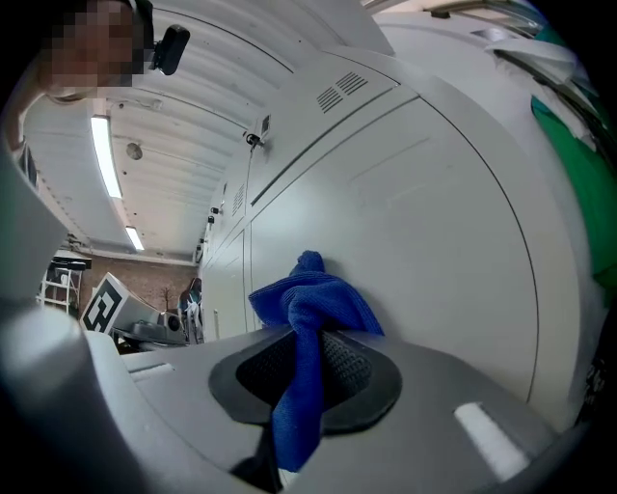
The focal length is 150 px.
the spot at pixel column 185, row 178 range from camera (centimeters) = 154
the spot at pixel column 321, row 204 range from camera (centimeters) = 13
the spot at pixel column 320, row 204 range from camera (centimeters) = 13
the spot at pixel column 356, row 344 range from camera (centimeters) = 7
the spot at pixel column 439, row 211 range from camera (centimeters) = 6
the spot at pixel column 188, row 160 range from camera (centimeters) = 132
